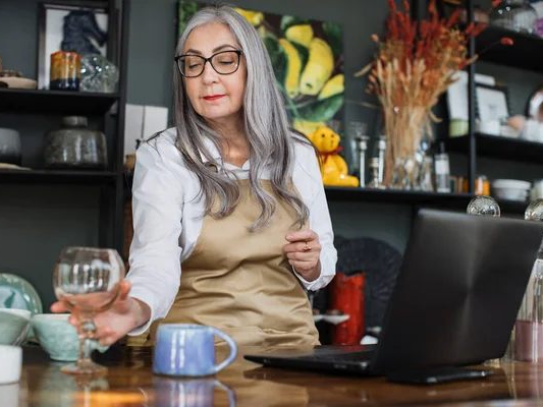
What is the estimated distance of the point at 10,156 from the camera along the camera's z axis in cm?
315

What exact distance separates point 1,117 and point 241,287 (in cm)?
176

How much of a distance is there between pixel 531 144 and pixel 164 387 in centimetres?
346

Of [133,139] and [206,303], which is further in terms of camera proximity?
[133,139]

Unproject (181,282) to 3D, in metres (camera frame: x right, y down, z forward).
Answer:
(-0.22, 0.19, 2.02)

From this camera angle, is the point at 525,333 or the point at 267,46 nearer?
the point at 525,333

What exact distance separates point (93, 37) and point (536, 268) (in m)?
2.43

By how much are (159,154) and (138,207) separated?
0.20 meters

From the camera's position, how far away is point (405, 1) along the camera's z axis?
4026mm

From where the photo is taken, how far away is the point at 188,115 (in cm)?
218

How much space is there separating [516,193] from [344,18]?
1224mm

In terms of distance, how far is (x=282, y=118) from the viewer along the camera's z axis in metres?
2.28

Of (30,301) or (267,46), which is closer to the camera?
(30,301)

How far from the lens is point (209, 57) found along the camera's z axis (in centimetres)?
212

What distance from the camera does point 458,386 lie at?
1130 millimetres

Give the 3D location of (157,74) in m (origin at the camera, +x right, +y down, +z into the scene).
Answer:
(-0.50, -0.56, 3.64)

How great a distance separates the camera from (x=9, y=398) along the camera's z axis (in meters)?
0.94

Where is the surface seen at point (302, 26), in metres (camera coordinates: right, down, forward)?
(0.14, -0.83, 3.94)

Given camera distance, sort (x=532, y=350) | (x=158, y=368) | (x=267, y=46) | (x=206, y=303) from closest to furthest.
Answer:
(x=158, y=368)
(x=532, y=350)
(x=206, y=303)
(x=267, y=46)

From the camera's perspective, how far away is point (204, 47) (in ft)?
6.99

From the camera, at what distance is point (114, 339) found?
1.21m

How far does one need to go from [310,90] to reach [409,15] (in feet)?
2.01

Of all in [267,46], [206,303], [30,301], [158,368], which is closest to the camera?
[158,368]
